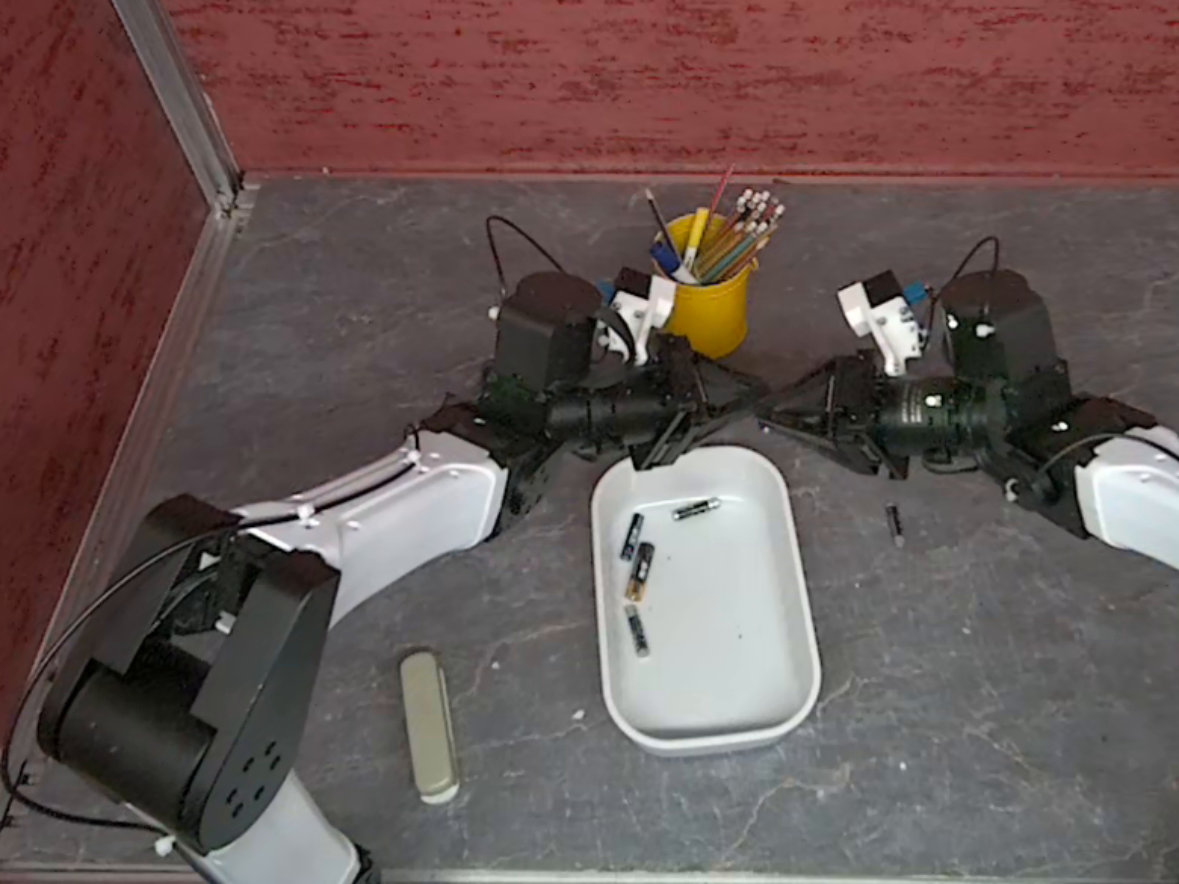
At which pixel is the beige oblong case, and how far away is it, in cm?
(437, 762), 81.0 cm
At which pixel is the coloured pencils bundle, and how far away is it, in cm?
(724, 236), 98.9 cm
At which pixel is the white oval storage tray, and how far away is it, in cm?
(697, 555), 94.4 cm
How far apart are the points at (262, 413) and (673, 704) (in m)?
0.482
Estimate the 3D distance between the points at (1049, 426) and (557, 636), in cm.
45.2
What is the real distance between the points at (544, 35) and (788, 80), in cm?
25.9
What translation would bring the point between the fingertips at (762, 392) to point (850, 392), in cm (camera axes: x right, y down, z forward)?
5.9, -0.6, -6.6
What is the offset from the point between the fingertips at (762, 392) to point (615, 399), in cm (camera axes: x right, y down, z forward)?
-10.7, -0.3, -8.4
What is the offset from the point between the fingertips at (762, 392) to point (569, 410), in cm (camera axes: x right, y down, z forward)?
-13.9, 0.3, -9.7
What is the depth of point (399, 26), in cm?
111.5
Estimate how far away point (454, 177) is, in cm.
124.5
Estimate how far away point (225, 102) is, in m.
1.190
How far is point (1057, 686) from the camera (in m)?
0.883
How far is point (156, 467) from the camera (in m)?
1.023
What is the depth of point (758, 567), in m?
0.936
